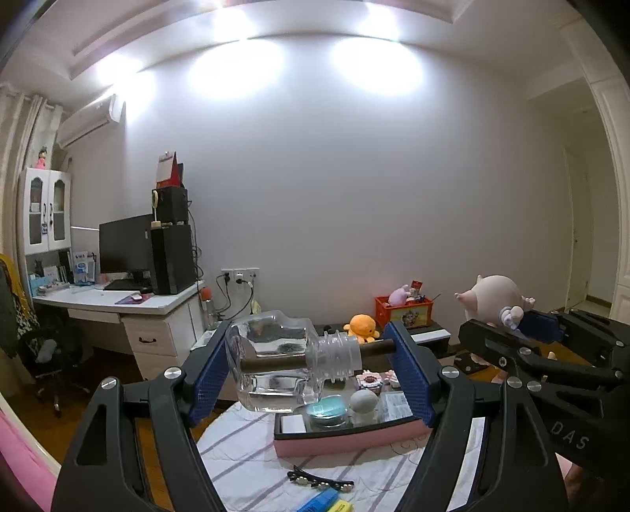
Query: which one is more distant the spot at pixel [477, 290] or the spot at pixel [165, 126]
A: the spot at pixel [477, 290]
B: the spot at pixel [165, 126]
Result: B: the spot at pixel [165, 126]
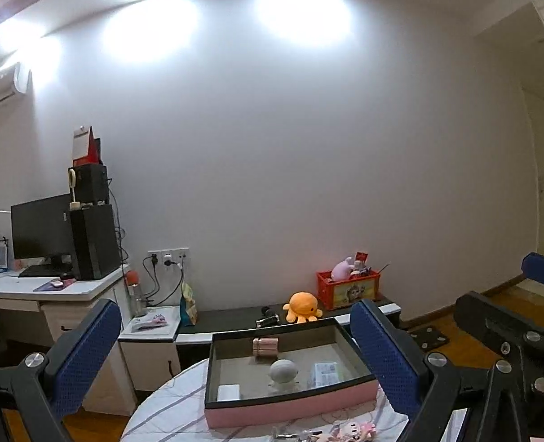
Query: which one is more distant the spot at pixel [75, 137] or the spot at pixel [323, 439]
A: the spot at pixel [323, 439]
B: the spot at pixel [75, 137]
Result: B: the spot at pixel [75, 137]
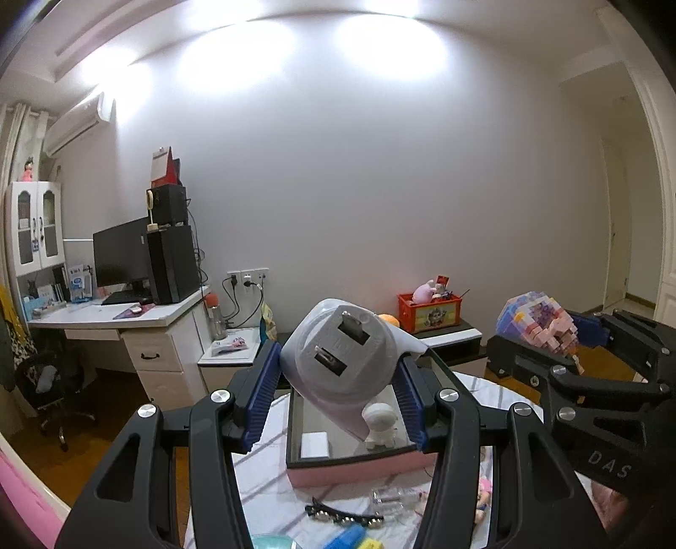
Query: which one is more distant the spot at pixel [462, 287] or the spot at pixel [371, 77]
A: the spot at pixel [371, 77]
B: the spot at pixel [462, 287]
Result: B: the spot at pixel [462, 287]
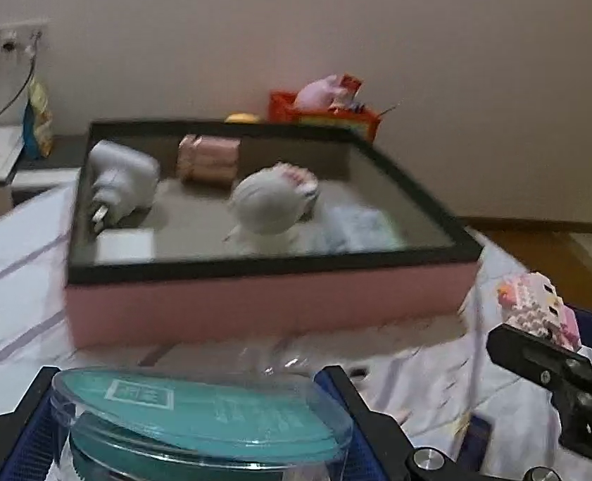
Query: which one is more distant the spot at pixel [260, 63] or the spot at pixel [117, 22]
A: the spot at pixel [117, 22]
B: the spot at pixel [260, 63]
Result: B: the spot at pixel [260, 63]
